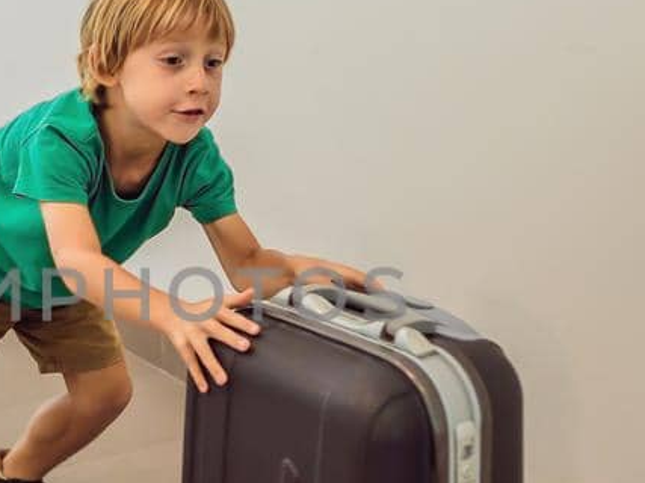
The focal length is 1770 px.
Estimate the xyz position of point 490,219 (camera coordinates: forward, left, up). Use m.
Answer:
(2.42, -0.22, 0.03)

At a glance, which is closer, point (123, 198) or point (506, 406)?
point (506, 406)

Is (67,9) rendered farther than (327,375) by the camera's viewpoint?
Yes

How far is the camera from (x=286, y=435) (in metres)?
1.75

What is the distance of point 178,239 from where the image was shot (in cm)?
316

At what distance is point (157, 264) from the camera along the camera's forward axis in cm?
324

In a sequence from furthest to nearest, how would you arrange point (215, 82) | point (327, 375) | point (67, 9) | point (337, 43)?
point (67, 9)
point (337, 43)
point (215, 82)
point (327, 375)

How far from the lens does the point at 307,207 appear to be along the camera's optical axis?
2.80 meters

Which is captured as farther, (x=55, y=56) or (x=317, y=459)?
(x=55, y=56)

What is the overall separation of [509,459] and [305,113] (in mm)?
1085

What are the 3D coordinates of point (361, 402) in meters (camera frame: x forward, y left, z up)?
(1.66, -0.04, -0.15)

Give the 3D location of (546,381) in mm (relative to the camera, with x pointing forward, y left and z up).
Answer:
(2402, -291, -185)

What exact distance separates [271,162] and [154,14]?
3.06 ft

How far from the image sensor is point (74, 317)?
7.88 ft

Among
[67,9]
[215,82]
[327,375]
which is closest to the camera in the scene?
[327,375]

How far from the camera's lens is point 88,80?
2.06 m

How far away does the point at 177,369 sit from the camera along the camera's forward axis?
3221 millimetres

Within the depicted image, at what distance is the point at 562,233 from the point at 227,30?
562mm

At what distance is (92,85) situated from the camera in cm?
206

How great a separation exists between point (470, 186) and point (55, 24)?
49.7 inches

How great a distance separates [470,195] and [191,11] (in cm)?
63

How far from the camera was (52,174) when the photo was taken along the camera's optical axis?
200 cm

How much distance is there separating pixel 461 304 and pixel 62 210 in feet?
2.35
